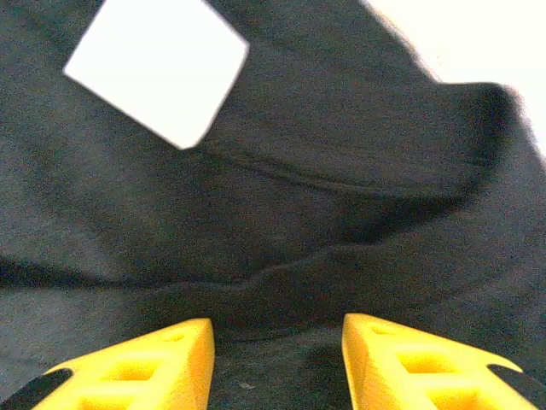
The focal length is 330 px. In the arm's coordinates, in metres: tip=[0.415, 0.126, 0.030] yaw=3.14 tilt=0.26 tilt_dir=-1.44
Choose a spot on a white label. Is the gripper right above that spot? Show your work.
White label: pixel (158, 73)
Where the gripper would land: (278, 320)
Gap right in the image: about -0.033 m
Gap up in the image: about 0.072 m
Image right, in the arm's axes = (cos(yaw), sin(yaw)) = (cos(3.14), sin(3.14)) = (-1.000, 0.002)
Image up, in the arm's axes = (-sin(yaw), cos(yaw)) = (-0.002, -1.000)
Move = gap right * image right + gap up * image up = -0.033 * (-1.000, 0.002) + 0.072 * (-0.002, -1.000) = (0.033, -0.072) m
New position = tip + move = (0.415, 0.126) + (0.033, -0.072) = (0.448, 0.054) m
Distance to move = sqrt(0.033^2 + (-0.072)^2) = 0.079 m
Lined up (within 0.02 m)? 0.079 >= 0.02, so no
